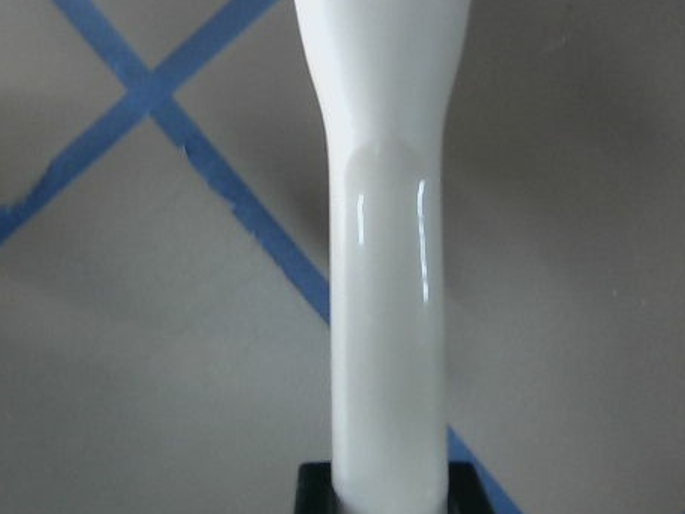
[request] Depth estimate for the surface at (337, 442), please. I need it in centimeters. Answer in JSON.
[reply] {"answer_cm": 14.1}
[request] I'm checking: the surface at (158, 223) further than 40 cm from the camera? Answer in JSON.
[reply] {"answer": false}
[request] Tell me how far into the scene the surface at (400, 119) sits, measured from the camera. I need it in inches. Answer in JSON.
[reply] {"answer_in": 5.4}
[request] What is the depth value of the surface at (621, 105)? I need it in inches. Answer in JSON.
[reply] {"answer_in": 8.7}
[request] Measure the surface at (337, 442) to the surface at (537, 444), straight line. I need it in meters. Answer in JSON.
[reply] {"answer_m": 0.130}
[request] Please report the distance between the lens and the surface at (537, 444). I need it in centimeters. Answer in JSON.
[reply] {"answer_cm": 24.7}
